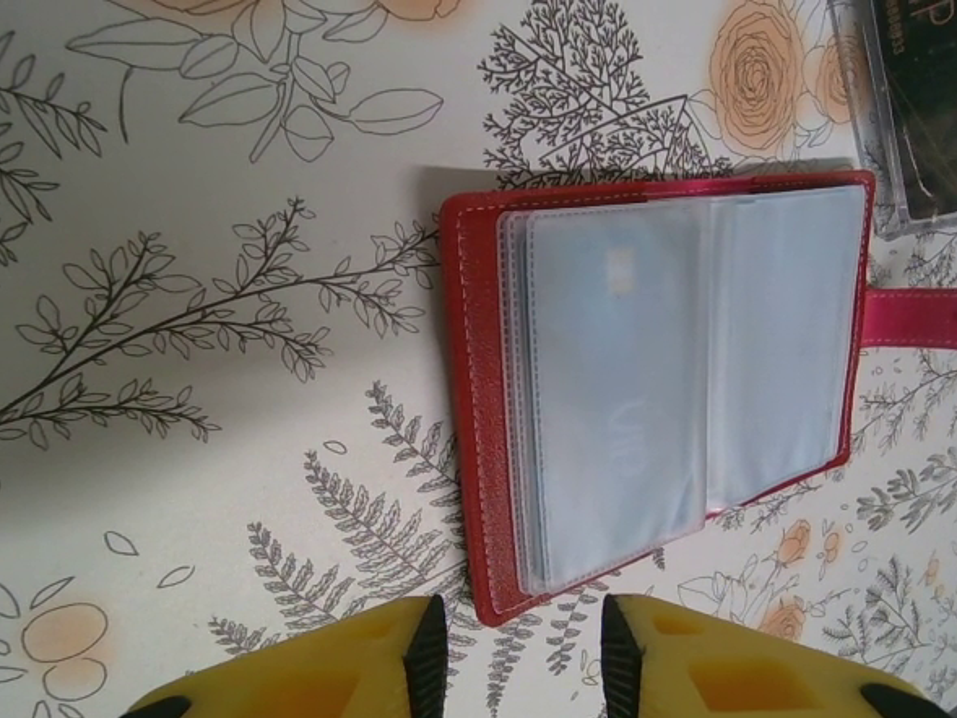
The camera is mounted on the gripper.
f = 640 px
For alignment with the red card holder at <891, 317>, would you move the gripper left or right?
right
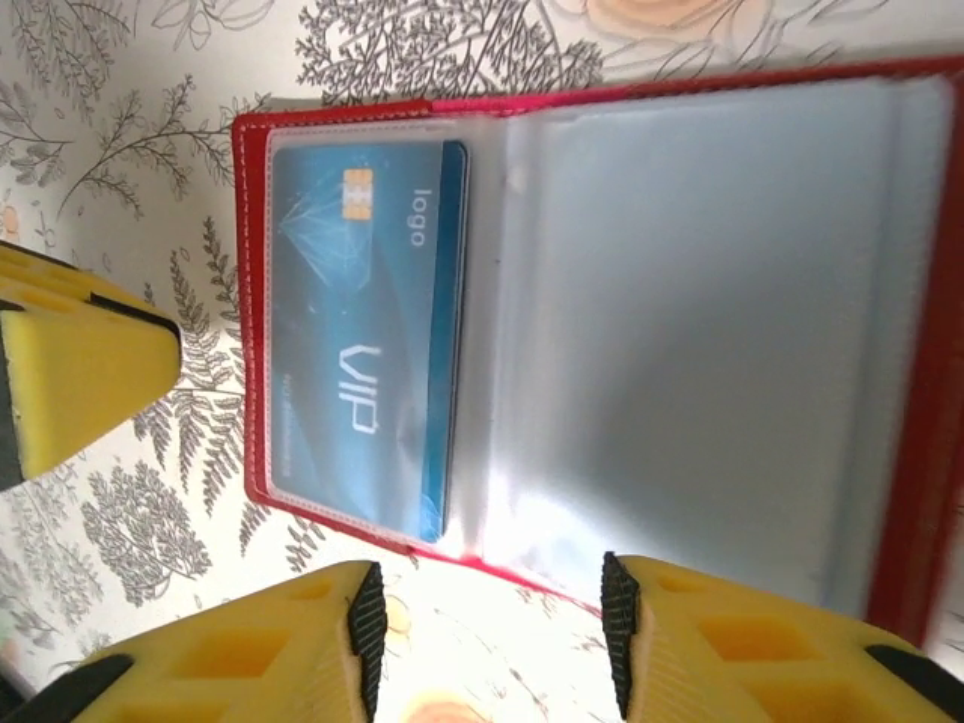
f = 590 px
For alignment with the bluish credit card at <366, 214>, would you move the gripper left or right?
left
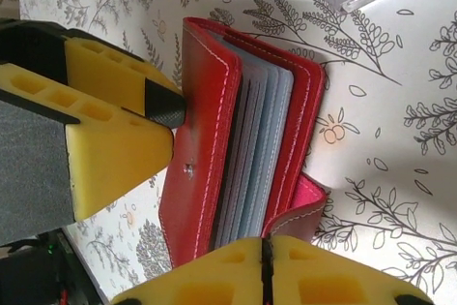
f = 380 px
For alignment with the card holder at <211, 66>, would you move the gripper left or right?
left
